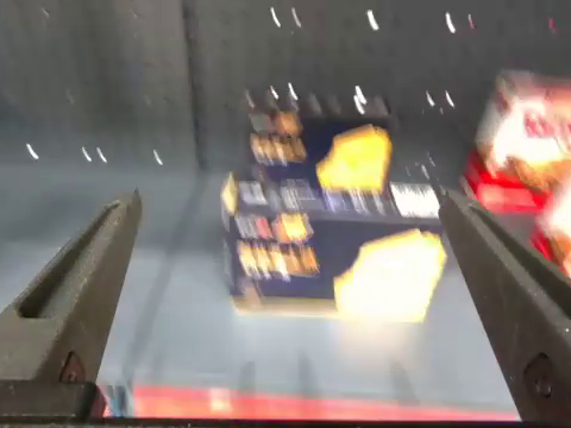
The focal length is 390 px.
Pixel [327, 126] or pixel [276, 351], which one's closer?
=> Pixel [276, 351] is closer to the camera.
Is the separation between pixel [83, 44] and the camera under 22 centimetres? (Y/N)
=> N
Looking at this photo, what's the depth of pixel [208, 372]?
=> That's 29.3 centimetres.
